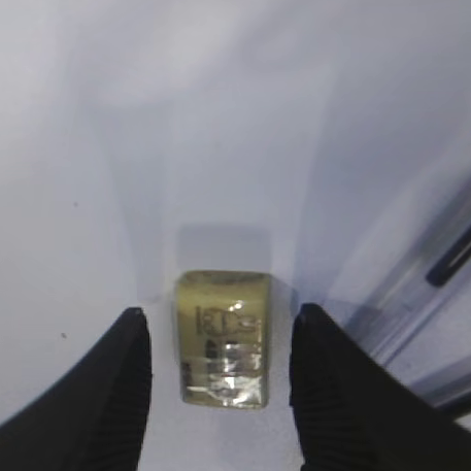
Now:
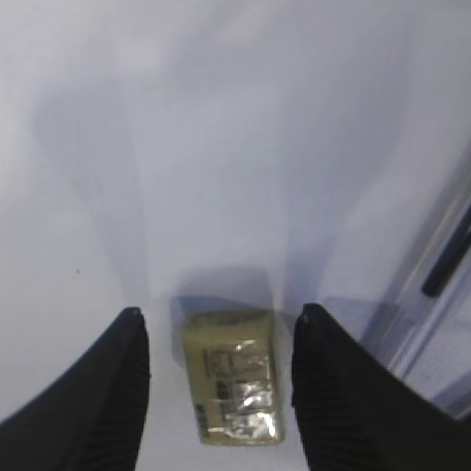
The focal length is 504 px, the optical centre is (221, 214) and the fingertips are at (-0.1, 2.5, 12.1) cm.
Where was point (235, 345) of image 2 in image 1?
[230, 305]
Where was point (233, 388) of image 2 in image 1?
[222, 348]
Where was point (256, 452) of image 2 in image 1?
[238, 415]
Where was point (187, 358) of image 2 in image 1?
[178, 313]
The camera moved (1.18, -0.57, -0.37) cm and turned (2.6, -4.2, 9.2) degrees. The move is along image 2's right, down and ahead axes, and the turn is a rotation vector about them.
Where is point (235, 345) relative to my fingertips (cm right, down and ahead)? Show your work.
Match in image 1: (230, 305)
Lens distortion: small
Without the rotation = (230, 305) rotated by (-2.6, 4.2, -9.2) degrees = (284, 324)
Shift in x = 284 − 235 = 49 px
Pixels from centre = 284 − 221 = 63 px
Depth = (focal length × move right − pixels from centre × move ahead) / shift = (504 × 1.18 − 63 × (-0.37)) / 49 = (594.72 − (-23.31)) / 49 = 618.03 / 49 = 12.6 cm
Right of the camera = (x − centre x) × depth / focal length = (235 − 221) × 12.6 / 504 = 0.4 cm
Down from the camera = (y − centre y) × depth / focal length = (345 − 214) × 12.6 / 504 = 3.3 cm
Offset = (right, down, depth) − fingertips = (0.4, 3.3, 12.6) − (-0.1, 2.5, 12.1) = (0.5, 0.8, 0.5) cm
Is that point where the fingertips would close? yes
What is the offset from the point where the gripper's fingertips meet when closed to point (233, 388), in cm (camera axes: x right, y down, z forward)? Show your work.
Match in image 1: (222, 348)
Lens distortion: small
Without the rotation = (222, 348) rotated by (-2.6, 4.2, -9.2) degrees = (283, 368)
Shift in x = 283 − 233 = 50 px
Pixels from centre = 283 − 221 = 62 px
Depth = (focal length × move right − pixels from centre × move ahead) / shift = (504 × 1.18 − 62 × (-0.37)) / 50 = (594.72 − (-22.94)) / 50 = 617.66 / 50 = 12.4 cm
Right of the camera = (x − centre x) × depth / focal length = (233 − 221) × 12.4 / 504 = 0.3 cm
Down from the camera = (y − centre y) × depth / focal length = (388 − 214) × 12.4 / 504 = 4.3 cm
Offset = (right, down, depth) − fingertips = (0.3, 4.3, 12.4) − (-0.1, 2.5, 12.1) = (0.4, 1.8, 0.3) cm
Is that point where the fingertips would close? maybe
